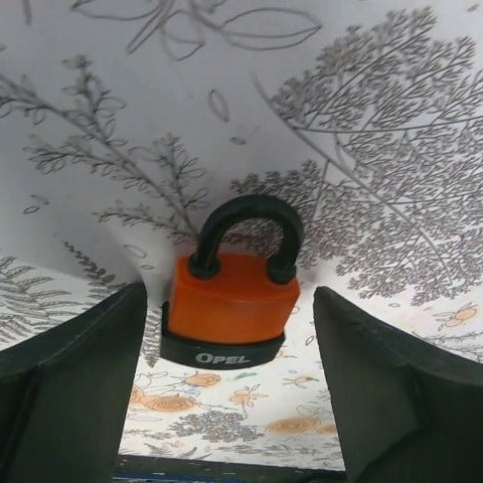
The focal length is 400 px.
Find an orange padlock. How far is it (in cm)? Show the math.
Position in the image: (231, 302)
Opposite edges: (175, 264), (296, 301)
Apparent size = √((296 − 175)² + (301 − 264)²) = 127 px
Actual size ≈ 4.2 cm
Distance = focal length × actual size / apparent size = 400 × 4.2 / 127 = 13.2 cm
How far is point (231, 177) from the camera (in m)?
0.11
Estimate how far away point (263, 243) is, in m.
0.13
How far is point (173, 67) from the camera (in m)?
0.09
